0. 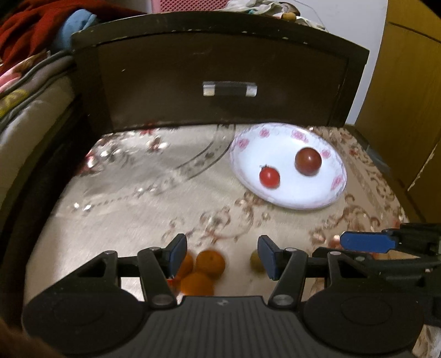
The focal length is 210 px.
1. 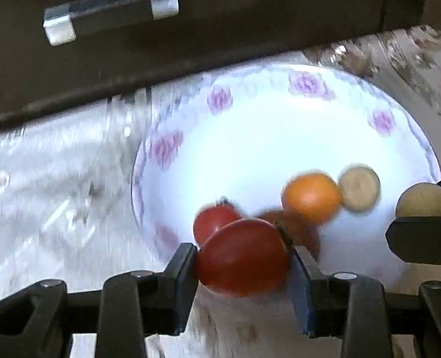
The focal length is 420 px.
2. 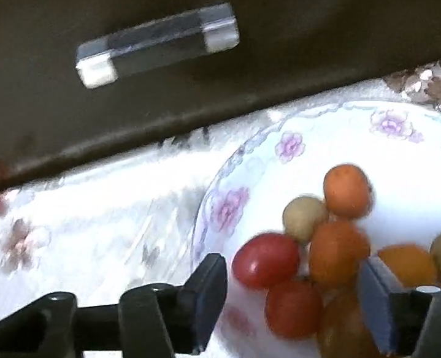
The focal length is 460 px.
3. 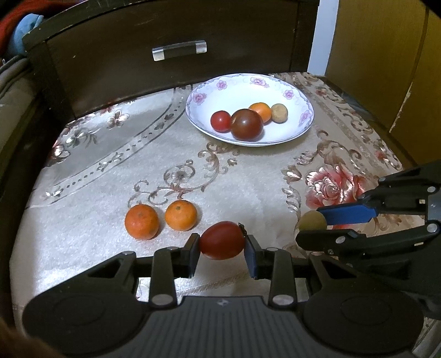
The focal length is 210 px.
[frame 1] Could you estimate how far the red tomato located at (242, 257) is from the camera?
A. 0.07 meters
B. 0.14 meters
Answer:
B.
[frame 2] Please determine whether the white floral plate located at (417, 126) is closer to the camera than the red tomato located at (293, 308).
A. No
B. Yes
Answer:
A.
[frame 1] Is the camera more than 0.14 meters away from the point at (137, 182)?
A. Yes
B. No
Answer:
A.
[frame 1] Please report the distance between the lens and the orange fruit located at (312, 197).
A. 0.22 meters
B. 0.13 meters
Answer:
A.
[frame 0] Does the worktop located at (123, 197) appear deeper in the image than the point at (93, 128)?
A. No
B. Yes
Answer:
A.
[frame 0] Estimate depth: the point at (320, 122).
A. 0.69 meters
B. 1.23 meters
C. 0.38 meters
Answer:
C.
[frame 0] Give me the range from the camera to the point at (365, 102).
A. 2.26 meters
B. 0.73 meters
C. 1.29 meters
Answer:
B.
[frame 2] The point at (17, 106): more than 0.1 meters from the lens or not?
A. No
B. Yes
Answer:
B.
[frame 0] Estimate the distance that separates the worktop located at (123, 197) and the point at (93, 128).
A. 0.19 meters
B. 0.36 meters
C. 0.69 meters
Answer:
A.
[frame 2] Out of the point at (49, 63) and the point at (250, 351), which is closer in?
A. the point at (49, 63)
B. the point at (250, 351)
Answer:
B.
